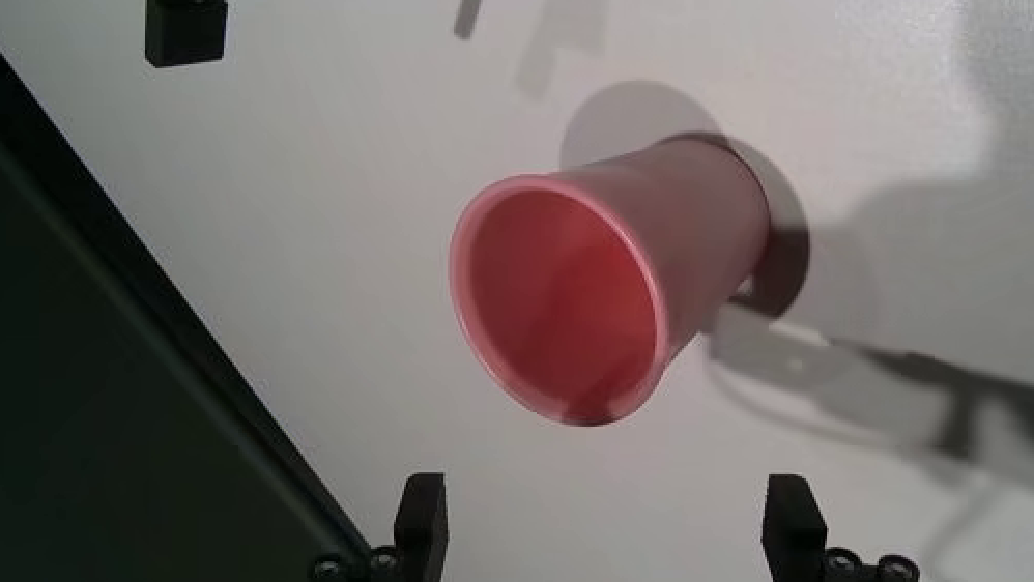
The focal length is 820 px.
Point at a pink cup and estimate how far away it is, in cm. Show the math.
Position in the image: (595, 268)
Edge pixels: (461, 323), (761, 252)
Apparent size = √((761 − 461)² + (323 − 252)²) = 308 px
True size ≈ 9.2 cm
Distance = focal length × true size / apparent size = 820 × 9.2 / 308 = 24.5 cm
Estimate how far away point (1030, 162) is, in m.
0.206
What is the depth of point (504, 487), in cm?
37.8
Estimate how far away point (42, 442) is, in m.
0.888
